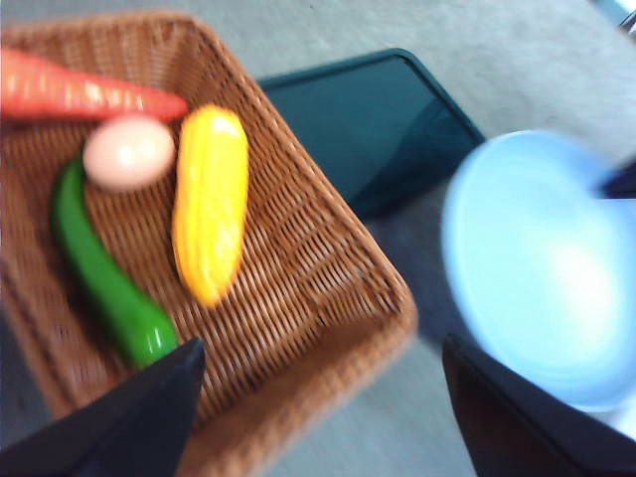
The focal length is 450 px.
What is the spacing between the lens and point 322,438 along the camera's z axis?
0.29 m

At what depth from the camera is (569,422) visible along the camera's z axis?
0.08m

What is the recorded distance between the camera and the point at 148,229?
1.012 feet

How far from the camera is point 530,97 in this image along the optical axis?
582 mm

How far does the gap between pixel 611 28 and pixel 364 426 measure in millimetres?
851

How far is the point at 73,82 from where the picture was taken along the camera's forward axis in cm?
28.8

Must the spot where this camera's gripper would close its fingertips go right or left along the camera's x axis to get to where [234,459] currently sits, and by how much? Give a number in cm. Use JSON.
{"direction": "left", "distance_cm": 4.4}

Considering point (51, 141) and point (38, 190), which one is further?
point (51, 141)

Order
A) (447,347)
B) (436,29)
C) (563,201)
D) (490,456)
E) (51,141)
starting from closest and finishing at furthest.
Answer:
(490,456) < (447,347) < (51,141) < (563,201) < (436,29)

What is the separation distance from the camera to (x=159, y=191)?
1.069 feet

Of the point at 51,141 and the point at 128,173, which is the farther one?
the point at 51,141

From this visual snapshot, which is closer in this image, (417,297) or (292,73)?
(417,297)

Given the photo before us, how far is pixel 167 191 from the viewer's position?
327mm

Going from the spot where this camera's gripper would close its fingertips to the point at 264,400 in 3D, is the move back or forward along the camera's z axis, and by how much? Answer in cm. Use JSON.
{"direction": "forward", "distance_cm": 13.2}

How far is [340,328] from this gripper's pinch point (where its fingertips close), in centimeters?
18.5

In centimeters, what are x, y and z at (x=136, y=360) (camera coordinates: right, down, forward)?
(-10.1, 6.5, 24.4)

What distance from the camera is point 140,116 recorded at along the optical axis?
309mm

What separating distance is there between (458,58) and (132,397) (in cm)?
58.5

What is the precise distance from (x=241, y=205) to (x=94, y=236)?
89 mm

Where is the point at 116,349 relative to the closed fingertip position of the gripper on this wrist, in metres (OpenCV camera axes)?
(-0.115, 0.030, 0.124)

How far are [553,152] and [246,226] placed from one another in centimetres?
25.8

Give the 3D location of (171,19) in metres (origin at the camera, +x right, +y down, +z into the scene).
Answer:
(-0.116, -0.166, 0.342)

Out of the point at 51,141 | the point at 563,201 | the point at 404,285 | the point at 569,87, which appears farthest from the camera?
the point at 569,87

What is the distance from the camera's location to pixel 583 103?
62.2cm

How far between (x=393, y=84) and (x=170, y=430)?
1.503ft

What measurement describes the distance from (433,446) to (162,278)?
0.21m

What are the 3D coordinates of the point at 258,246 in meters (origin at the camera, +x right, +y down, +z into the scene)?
(-0.049, 0.006, 0.330)
